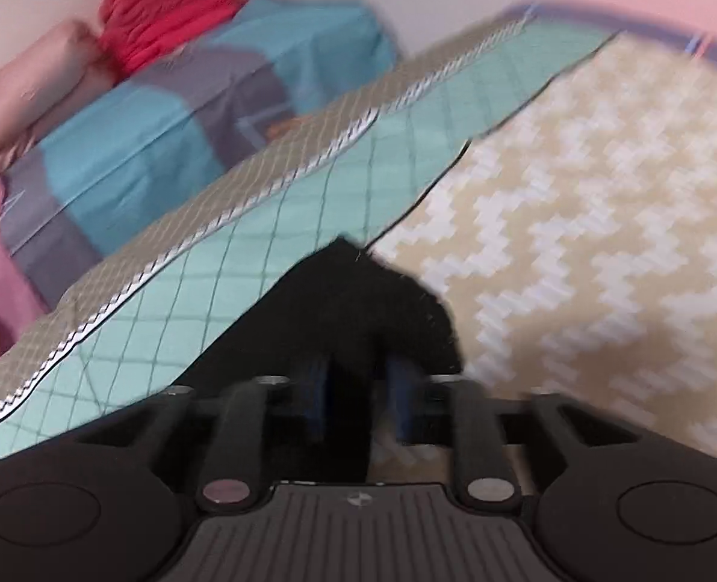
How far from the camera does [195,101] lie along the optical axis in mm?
636

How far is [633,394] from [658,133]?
16.2 centimetres

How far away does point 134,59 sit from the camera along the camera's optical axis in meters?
0.884

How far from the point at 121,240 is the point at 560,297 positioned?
0.659m

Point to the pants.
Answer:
(366,306)

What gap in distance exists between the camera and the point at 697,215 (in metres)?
0.164

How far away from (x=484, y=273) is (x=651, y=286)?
72 mm

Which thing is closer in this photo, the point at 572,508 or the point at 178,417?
the point at 572,508

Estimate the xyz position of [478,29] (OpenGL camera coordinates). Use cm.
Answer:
(11.1, 23.7, -35.2)

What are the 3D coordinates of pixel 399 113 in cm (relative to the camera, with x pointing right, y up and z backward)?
(2.8, 11.9, -28.5)

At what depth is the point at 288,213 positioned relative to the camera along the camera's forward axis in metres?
0.249

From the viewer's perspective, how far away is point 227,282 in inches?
8.91

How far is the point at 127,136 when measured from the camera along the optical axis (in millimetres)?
613

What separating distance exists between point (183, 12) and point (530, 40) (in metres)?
0.952

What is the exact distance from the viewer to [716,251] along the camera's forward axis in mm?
150

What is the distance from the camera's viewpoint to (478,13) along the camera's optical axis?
1.868 ft

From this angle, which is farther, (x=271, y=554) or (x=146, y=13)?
(x=146, y=13)

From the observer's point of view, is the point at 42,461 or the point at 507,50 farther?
the point at 507,50
